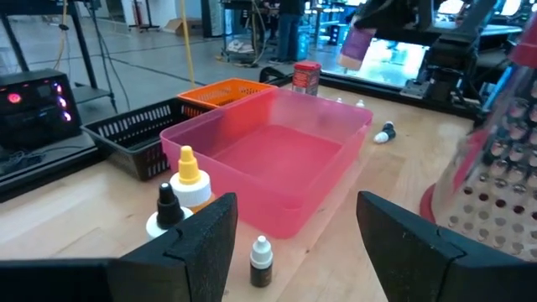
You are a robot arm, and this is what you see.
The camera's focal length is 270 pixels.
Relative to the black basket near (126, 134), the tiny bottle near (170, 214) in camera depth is closer.
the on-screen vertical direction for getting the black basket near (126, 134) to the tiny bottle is down
